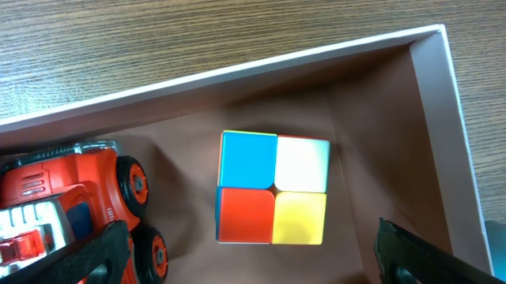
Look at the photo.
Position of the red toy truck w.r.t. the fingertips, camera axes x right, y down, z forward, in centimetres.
[-7.5, -1.5, 1.3]
